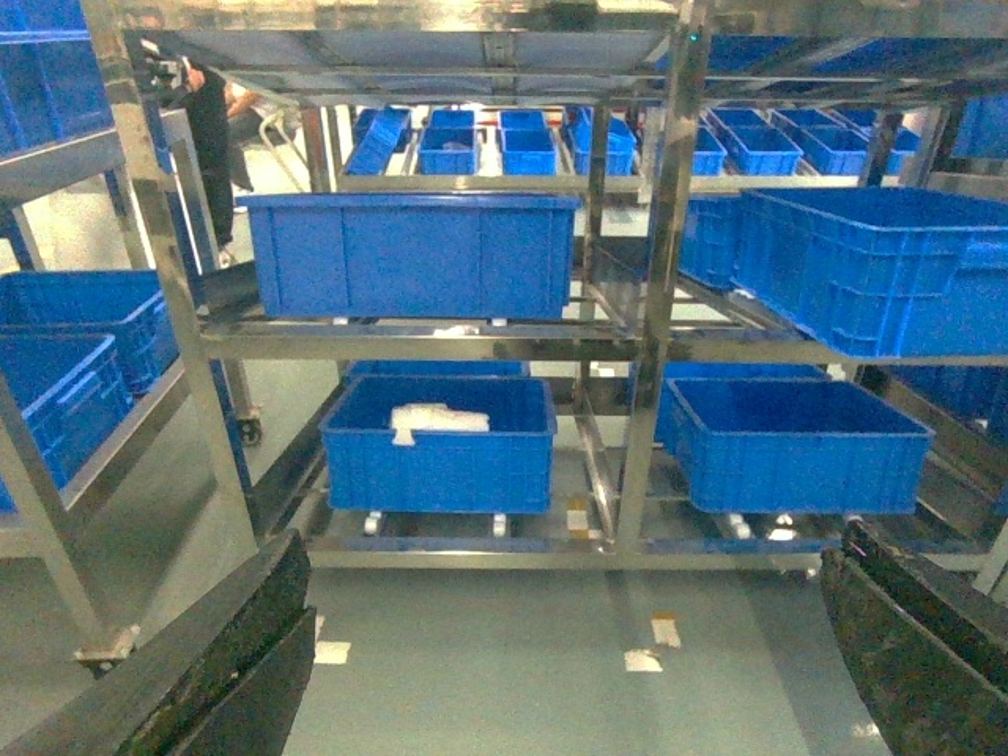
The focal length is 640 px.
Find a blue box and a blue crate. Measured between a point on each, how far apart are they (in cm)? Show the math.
Blue box: at (764, 448), depth ~ 113.8 cm
Blue crate: at (492, 473), depth ~ 114.9 cm
Difference across the image ~ 48.8 cm
Depth difference = 114.9 - 113.8 = 1.1 cm
Straight-line distance = sqrt(difference across the image**2 + depth difference**2) = sqrt(48.8**2 + 1.1**2) = 48.8 cm
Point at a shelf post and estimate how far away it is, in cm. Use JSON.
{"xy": [690, 32], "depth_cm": 71.6}
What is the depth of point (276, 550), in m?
0.089
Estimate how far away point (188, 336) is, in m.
0.883
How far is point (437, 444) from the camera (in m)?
1.122
